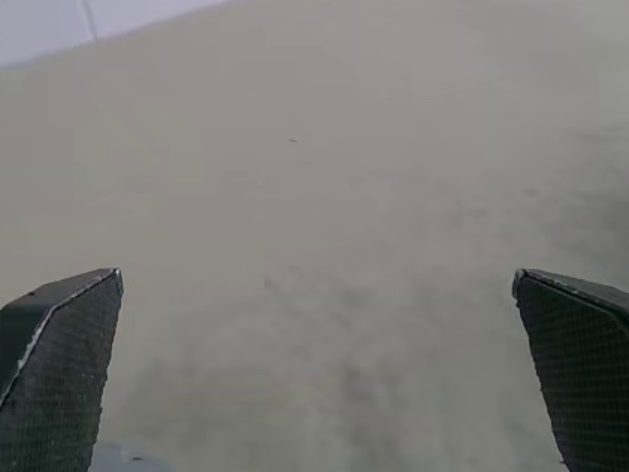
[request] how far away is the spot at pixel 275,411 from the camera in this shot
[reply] The z-distance from the camera to the spot at pixel 275,411 is 20.8 cm.
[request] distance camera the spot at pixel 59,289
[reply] By my estimate, the spot at pixel 59,289 is 8.4 cm from the camera.
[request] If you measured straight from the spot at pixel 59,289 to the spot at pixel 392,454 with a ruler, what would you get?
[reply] The spot at pixel 59,289 and the spot at pixel 392,454 sit about 14.0 cm from each other.
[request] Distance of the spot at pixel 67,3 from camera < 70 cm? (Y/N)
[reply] Y
